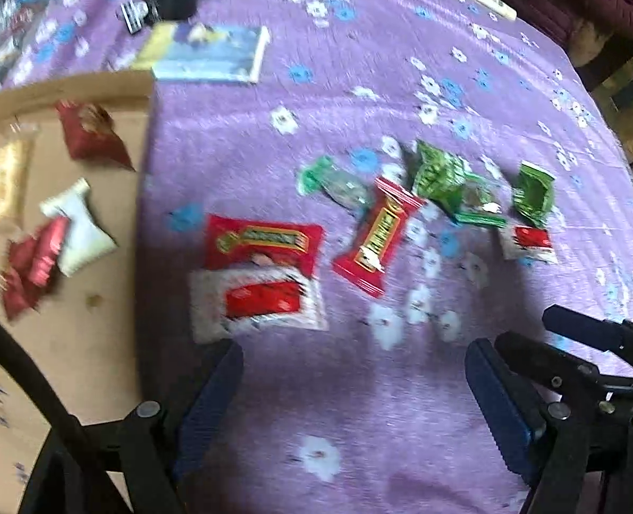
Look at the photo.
Figure out whether the yellow label at pixel <278, 239> or the small green twisted sweet at pixel <332, 180> is nearer the camera.
A. the yellow label
B. the small green twisted sweet
A. the yellow label
When you look at this picture and think about how far things are from the camera, which would you say is nearer, the red panel at pixel <258, 300> or the purple flowered tablecloth at pixel <409, 66>?
A. the purple flowered tablecloth
B. the red panel
B. the red panel
Going by depth from the camera, is the crumpled green foil packet at pixel <438, 175> the nearer one relative to the small white sachet at pixel <79, 228>?
A. Yes
B. No
B. No
Give me the range from the camera to the point at <354, 274>.
A. 8 cm
B. 12 cm
C. 19 cm
D. 5 cm
C. 19 cm
Does the dark red packet at pixel <90, 135> appear closer to the camera than the point at <193, 108> in this picture?
A. Yes
B. No
A. Yes
How far back from the lens is the shallow brown cardboard tray at pixel <124, 275>?
A. 16 cm
B. 12 cm
A. 16 cm
How far does the camera sit from the point at <101, 252>?
A. 16 cm
B. 41 cm
C. 25 cm
D. 68 cm
A. 16 cm
Estimate the true distance between the red panel at pixel <258, 300> and the yellow label at pixel <278, 239>.
A. 3 cm
B. 2 cm
A. 3 cm
